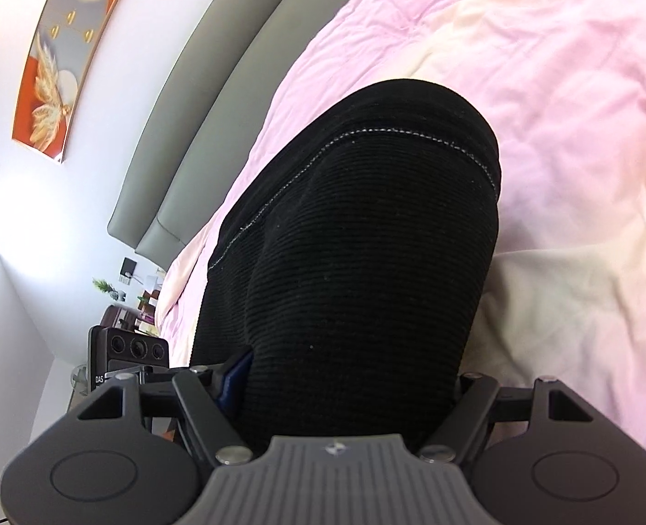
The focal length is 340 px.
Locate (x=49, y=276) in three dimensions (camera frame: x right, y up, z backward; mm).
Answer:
(-2014, -80, -1950)

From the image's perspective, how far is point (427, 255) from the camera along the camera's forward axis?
97mm

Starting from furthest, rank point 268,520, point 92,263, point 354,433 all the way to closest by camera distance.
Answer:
1. point 92,263
2. point 354,433
3. point 268,520

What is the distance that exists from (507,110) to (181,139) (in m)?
1.30

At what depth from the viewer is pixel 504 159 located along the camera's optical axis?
248 millimetres

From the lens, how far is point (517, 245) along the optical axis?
0.21 m

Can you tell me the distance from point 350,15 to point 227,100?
630 mm

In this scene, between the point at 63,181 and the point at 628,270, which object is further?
the point at 63,181

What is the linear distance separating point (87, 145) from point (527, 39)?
1.82 metres

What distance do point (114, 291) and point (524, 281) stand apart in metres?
2.48

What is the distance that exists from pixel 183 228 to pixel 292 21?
3.262 ft

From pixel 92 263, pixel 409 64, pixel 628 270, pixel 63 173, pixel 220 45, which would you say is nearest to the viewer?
pixel 628 270

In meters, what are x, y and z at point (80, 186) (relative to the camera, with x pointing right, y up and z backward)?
(-1.332, 0.426, -1.518)

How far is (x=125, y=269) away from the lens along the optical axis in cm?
195.8

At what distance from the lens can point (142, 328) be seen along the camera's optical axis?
6.115 ft

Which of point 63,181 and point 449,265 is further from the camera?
point 63,181

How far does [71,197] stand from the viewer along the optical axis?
61.13 inches

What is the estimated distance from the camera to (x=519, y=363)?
174mm

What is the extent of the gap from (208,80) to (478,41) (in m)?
1.08

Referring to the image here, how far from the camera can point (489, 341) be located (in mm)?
197

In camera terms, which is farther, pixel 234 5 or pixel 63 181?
pixel 63 181

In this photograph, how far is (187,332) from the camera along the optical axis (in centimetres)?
94.1

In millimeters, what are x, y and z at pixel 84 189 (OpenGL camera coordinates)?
(-1307, 407, -1531)
